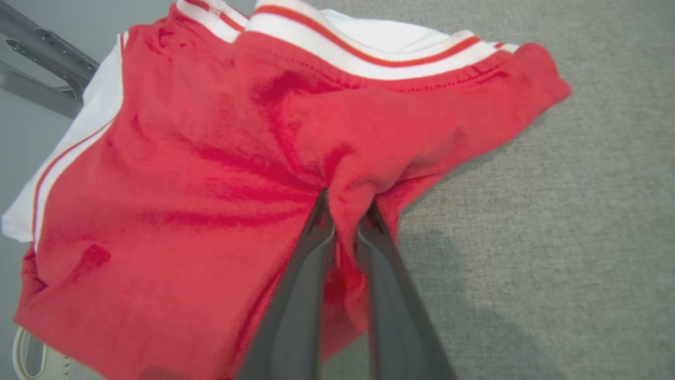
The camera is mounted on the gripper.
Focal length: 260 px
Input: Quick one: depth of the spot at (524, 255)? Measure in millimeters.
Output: 100 mm.
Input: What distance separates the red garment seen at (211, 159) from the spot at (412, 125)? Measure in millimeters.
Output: 90 mm.
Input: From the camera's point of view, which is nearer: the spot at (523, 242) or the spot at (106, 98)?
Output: The spot at (523, 242).
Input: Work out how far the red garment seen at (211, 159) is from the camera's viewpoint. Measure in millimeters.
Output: 119 mm.
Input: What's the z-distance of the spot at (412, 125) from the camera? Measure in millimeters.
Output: 97 mm.
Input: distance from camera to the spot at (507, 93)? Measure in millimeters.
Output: 108 mm.
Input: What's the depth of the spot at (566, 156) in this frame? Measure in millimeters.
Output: 108 mm.
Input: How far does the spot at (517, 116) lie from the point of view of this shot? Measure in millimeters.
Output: 106 mm.
